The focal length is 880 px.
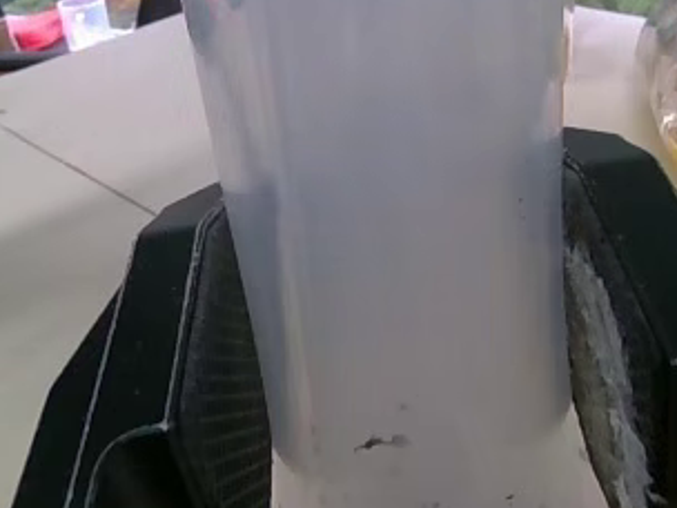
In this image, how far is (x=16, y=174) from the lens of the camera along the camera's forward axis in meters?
0.44

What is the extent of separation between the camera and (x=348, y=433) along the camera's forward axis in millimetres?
86

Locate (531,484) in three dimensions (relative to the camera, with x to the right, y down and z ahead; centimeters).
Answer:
(1.9, 2.2, 8.9)

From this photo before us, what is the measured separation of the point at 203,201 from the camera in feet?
0.28

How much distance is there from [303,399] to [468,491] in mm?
18

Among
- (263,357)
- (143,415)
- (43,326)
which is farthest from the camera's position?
(43,326)

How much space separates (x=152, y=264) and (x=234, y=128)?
0.01 m

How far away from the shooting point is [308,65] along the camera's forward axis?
0.234 feet

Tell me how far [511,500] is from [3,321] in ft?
0.94

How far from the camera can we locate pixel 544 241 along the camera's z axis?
0.263 feet

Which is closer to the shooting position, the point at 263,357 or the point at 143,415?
the point at 143,415

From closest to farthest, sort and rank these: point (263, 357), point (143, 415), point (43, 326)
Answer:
point (143, 415) → point (263, 357) → point (43, 326)

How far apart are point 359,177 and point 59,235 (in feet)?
1.13

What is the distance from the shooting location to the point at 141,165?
0.45 meters

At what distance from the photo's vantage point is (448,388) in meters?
0.08

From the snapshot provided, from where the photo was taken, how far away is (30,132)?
487 millimetres

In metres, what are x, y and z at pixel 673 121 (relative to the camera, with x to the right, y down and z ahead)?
(0.136, -0.054, 0.358)

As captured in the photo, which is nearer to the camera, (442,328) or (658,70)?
(442,328)

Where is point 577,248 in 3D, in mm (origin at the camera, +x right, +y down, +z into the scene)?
(21, -1, 78)

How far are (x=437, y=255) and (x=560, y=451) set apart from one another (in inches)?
1.01

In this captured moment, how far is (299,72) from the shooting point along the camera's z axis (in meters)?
0.07
